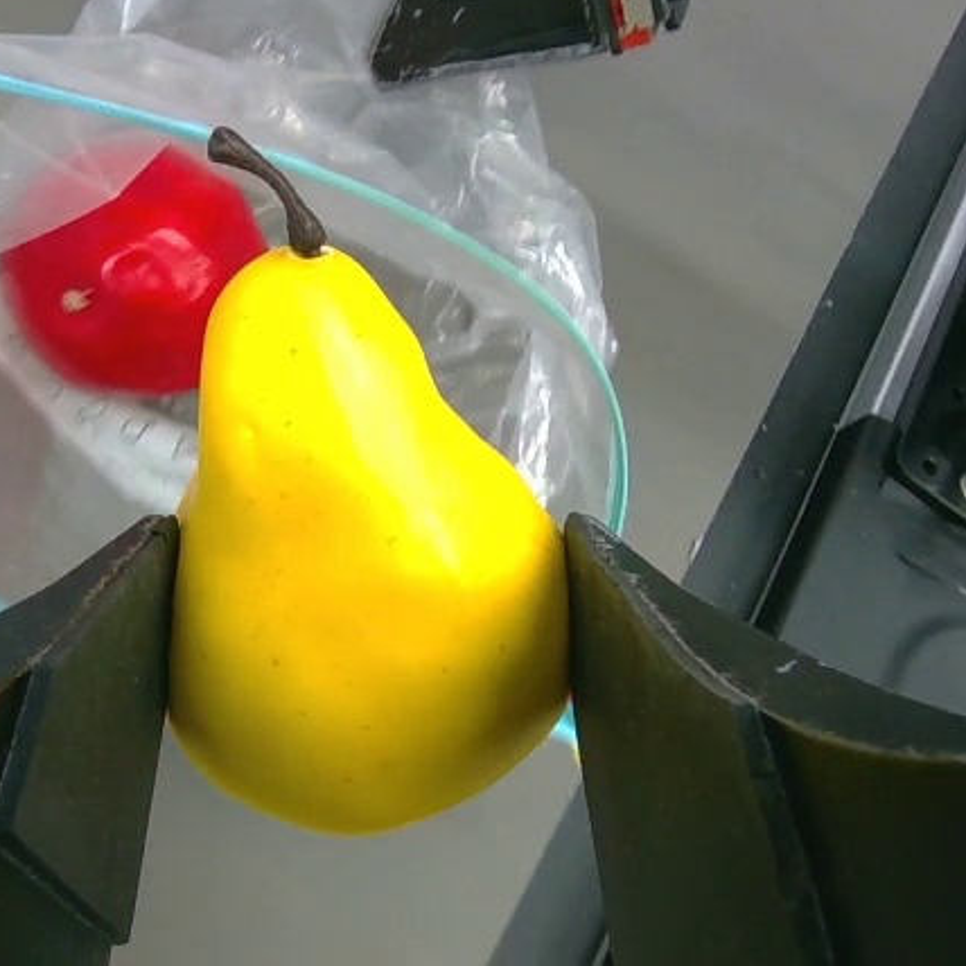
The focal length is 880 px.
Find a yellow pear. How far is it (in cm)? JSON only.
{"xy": [369, 621], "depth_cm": 11.7}
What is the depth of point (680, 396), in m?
0.348
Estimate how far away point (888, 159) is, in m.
0.419
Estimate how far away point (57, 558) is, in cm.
26.3
